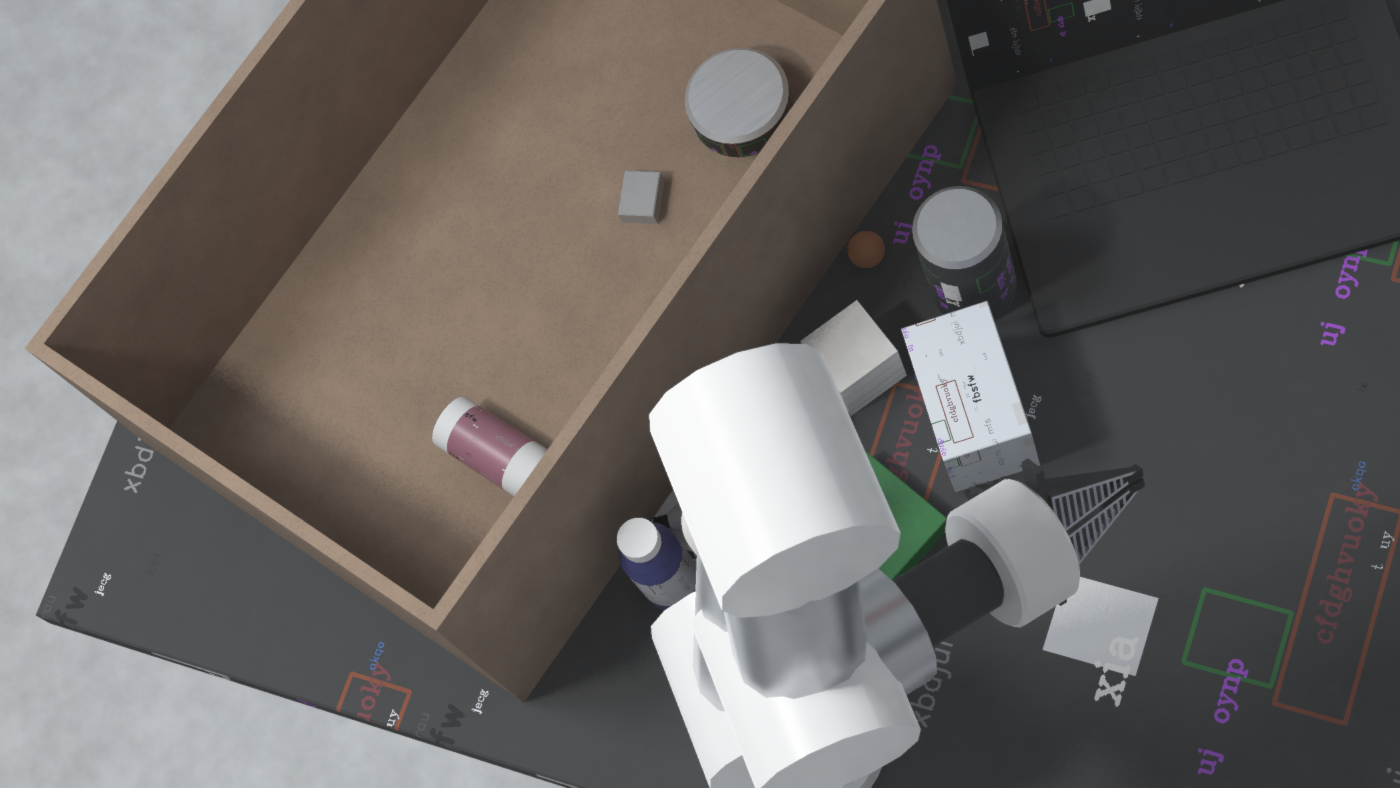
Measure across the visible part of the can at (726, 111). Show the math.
Actual size ≈ 8.8 cm
Edge pixels: (704, 143), (767, 55)
Size in the image = √((767 - 704)² + (143 - 55)²) = 108 px
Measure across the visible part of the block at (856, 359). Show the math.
Actual size ≈ 6.9 cm
Edge pixels: (829, 321), (881, 393)
Size in the image = √((881 - 829)² + (393 - 321)²) = 89 px
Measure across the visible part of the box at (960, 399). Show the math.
Actual size ≈ 6.6 cm
Edge pixels: (928, 410), (1014, 382)
Size in the image = √((1014 - 928)² + (410 - 382)²) = 90 px
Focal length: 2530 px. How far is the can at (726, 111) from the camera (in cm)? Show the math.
Depth = focal length · actual size / size in the image = 2530 · 8.8 / 108 = 206.1 cm
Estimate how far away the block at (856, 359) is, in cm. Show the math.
Depth = focal length · actual size / size in the image = 2530 · 6.9 / 89 = 196.1 cm
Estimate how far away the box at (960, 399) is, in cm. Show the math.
Depth = focal length · actual size / size in the image = 2530 · 6.6 / 90 = 185.5 cm
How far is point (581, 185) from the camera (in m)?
2.063
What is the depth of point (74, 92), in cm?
321.7
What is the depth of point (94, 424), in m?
3.048
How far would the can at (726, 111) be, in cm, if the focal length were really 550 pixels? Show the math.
Depth = focal length · actual size / size in the image = 550 · 8.8 / 108 = 44.8 cm
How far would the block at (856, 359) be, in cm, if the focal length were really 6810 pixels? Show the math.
Depth = focal length · actual size / size in the image = 6810 · 6.9 / 89 = 528.0 cm
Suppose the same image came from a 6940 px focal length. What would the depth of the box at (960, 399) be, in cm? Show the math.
Depth = focal length · actual size / size in the image = 6940 · 6.6 / 90 = 508.9 cm
